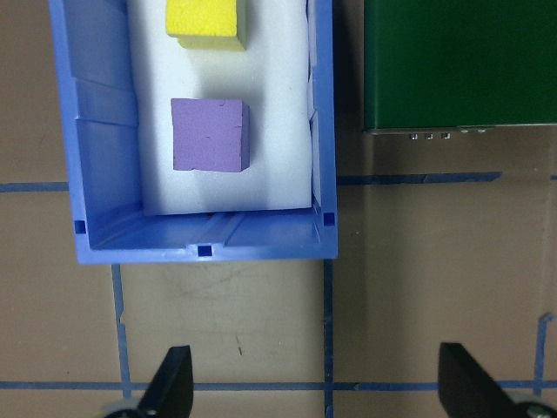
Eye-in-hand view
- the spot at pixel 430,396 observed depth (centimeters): 42.2
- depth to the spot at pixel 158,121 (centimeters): 36.2
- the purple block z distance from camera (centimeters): 30.4
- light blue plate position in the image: no light blue plate visible
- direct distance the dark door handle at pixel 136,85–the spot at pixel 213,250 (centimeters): no dark door handle visible
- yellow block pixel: 202,23
